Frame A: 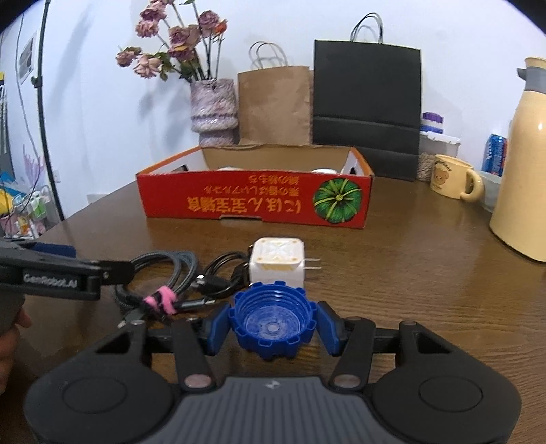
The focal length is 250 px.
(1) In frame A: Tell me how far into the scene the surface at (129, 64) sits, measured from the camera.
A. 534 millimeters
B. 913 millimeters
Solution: A
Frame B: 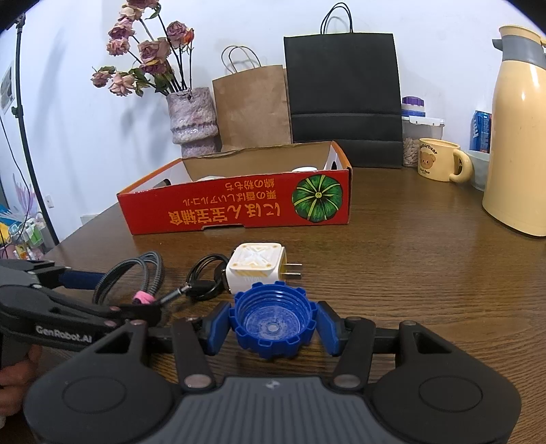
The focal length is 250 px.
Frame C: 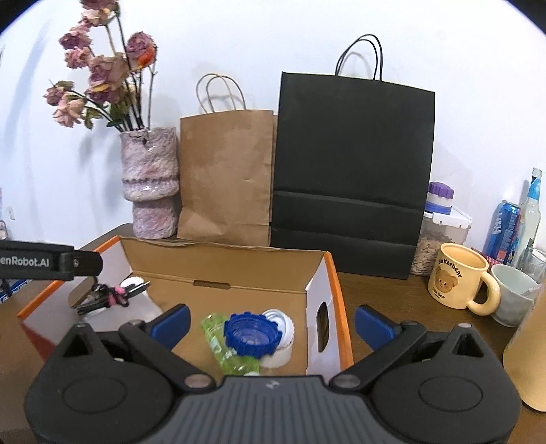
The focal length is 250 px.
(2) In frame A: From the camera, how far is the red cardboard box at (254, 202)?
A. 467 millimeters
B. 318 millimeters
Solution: B
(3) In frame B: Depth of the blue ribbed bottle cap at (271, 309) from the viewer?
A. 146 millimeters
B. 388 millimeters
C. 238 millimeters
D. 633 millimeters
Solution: A
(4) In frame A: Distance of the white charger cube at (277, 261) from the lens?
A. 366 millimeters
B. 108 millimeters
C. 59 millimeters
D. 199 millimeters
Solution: D
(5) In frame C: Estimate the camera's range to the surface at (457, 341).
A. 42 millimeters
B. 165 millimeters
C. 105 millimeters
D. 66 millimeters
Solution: D
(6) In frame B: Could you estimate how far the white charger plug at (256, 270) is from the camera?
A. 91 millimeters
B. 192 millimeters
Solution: B
